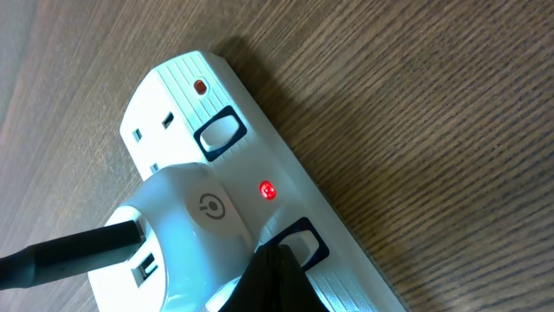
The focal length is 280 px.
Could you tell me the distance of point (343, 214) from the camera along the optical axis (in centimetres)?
11.1

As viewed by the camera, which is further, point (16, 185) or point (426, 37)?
point (16, 185)

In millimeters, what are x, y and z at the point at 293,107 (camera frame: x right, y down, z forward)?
(8, -21, 120)

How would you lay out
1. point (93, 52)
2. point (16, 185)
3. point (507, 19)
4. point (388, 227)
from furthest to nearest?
point (16, 185)
point (93, 52)
point (388, 227)
point (507, 19)

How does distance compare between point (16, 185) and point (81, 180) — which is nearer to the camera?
point (81, 180)

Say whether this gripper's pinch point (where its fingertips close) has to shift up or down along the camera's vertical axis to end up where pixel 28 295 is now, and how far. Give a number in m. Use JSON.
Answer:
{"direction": "down", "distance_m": 0.121}

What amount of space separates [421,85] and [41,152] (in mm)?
330

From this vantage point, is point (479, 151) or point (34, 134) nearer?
point (479, 151)

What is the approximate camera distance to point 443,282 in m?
0.093

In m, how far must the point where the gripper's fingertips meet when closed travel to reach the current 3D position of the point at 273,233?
0.009

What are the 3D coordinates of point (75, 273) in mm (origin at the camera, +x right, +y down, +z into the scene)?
(-54, 32, 75)

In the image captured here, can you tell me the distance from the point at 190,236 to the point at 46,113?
0.267m

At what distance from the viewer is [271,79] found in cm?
12.5

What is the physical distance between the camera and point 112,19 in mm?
192

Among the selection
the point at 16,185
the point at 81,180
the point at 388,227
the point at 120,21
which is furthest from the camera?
the point at 16,185

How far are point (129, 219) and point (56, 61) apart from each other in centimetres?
23.5

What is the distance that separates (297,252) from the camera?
0.319ft

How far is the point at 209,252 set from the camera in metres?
0.083

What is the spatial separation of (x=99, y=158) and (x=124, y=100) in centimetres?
5.3

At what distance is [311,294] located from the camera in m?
0.062

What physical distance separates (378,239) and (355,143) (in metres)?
0.037

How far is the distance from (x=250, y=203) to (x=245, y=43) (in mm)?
75

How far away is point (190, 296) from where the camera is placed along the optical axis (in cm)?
8.3

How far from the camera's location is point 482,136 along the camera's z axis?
0.280 feet

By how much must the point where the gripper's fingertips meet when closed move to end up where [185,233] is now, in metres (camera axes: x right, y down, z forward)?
(-0.026, -0.012, -0.013)

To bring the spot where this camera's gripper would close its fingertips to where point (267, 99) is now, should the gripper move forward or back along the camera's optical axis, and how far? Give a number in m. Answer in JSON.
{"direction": "forward", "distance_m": 0.032}

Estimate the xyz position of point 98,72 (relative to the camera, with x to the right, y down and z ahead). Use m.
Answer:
(-0.130, -0.061, 0.205)
